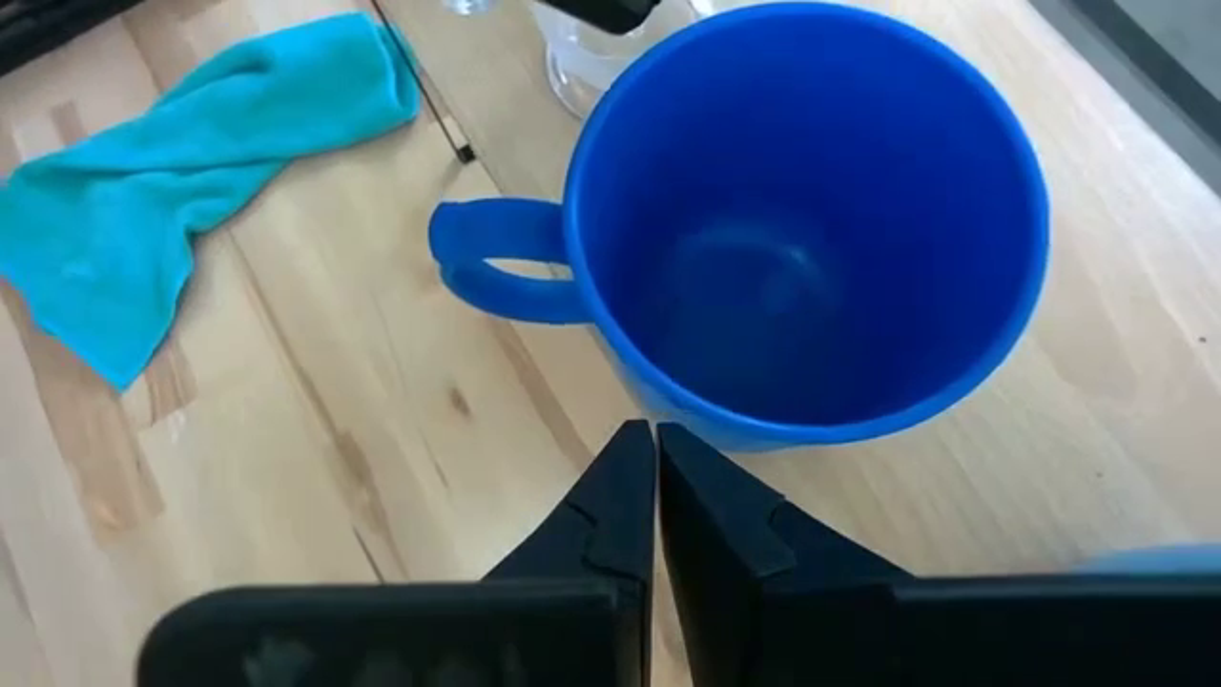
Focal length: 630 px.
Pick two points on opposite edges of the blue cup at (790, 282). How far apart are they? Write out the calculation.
Physical size ≈ 8.2 cm
Edges: (631, 67), (899, 428)
Apparent size = sqrt((899 - 631)^2 + (428 - 67)^2) = 450 px
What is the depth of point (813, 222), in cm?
17.0
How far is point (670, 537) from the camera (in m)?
0.093
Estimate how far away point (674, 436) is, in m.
0.098
